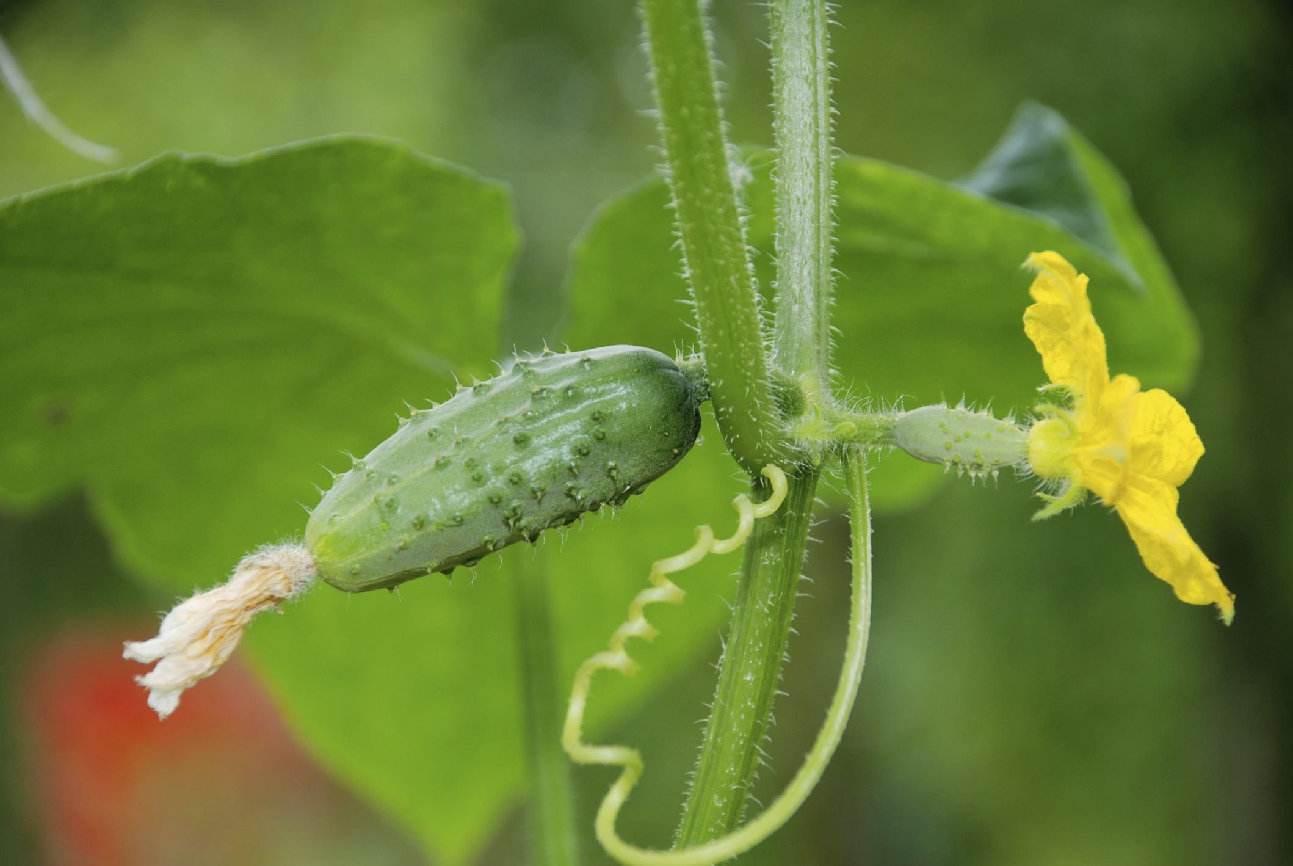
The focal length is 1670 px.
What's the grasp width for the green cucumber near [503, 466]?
0.7in.

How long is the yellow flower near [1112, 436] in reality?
1.6in.

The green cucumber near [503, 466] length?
1.7in.

